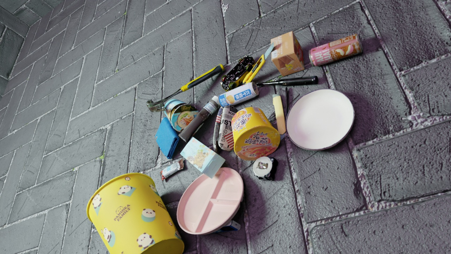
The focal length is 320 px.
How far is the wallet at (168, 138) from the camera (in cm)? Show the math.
Opposite edges: (164, 117), (169, 159)
Real size across the line of sight ≈ 15.6 cm
Apparent size = √((169 - 164)² + (159 - 117)²) = 42 px
Distance from the camera = focal length · real size / apparent size = 320 · 15.6 / 42 = 118.9 cm
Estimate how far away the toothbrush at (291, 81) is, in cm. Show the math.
Opposite edges: (256, 83), (318, 79)
Real size across the line of sight ≈ 20.0 cm
Apparent size = √((318 - 256)² + (83 - 79)²) = 62 px
Distance from the camera = focal length · real size / apparent size = 320 · 20.0 / 62 = 103.2 cm
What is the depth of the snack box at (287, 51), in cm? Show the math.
Opposite edges: (279, 35), (293, 73)
Real size across the line of sight ≈ 13.0 cm
Apparent size = √((293 - 279)² + (73 - 35)²) = 40 px
Distance from the camera = focal length · real size / apparent size = 320 · 13.0 / 40 = 104.0 cm
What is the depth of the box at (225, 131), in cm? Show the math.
Opposite edges: (227, 105), (222, 149)
Real size across the line of sight ≈ 15.0 cm
Apparent size = √((227 - 222)² + (149 - 105)²) = 44 px
Distance from the camera = focal length · real size / apparent size = 320 · 15.0 / 44 = 109.1 cm
